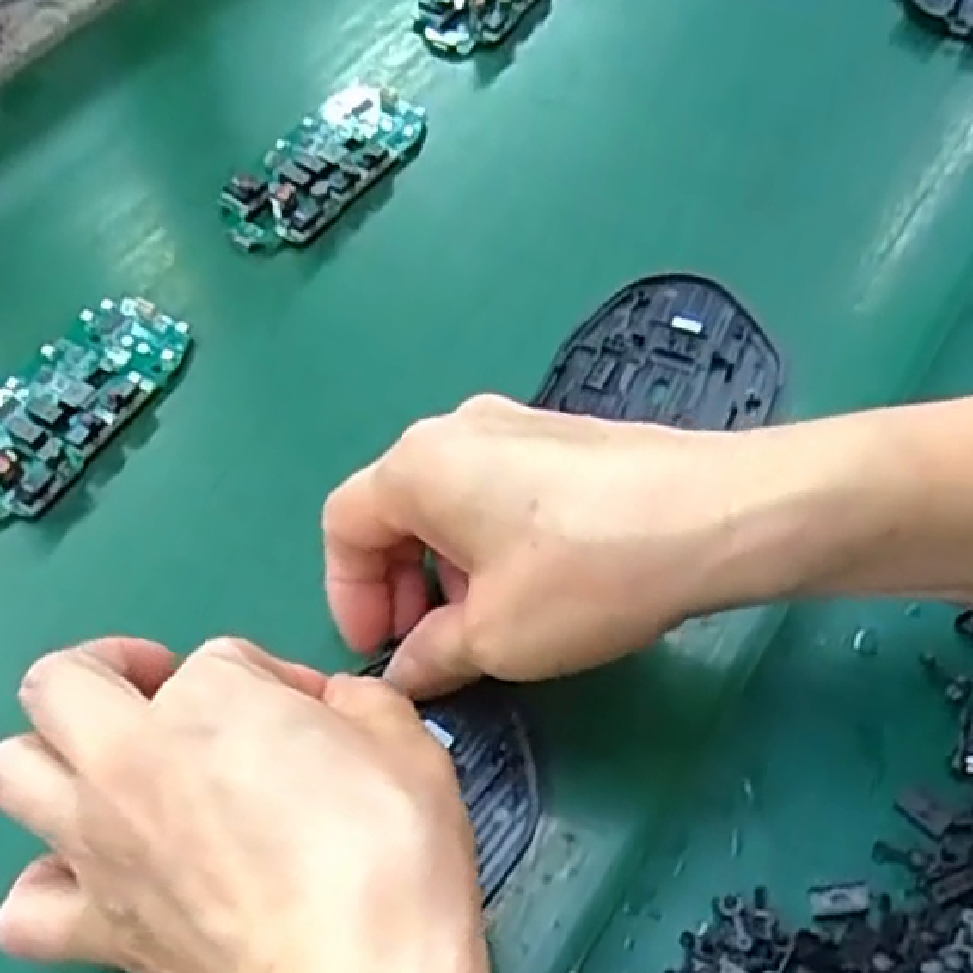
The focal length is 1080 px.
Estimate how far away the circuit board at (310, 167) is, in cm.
42.8
